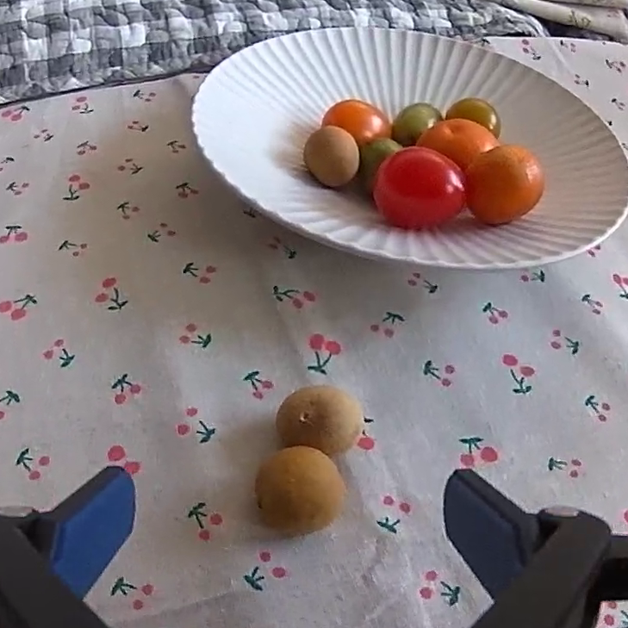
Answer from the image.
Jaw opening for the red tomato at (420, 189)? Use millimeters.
38 mm

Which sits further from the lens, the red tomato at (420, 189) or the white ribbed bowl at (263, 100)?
The white ribbed bowl

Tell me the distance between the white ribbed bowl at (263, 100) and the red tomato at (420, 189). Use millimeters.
112 mm

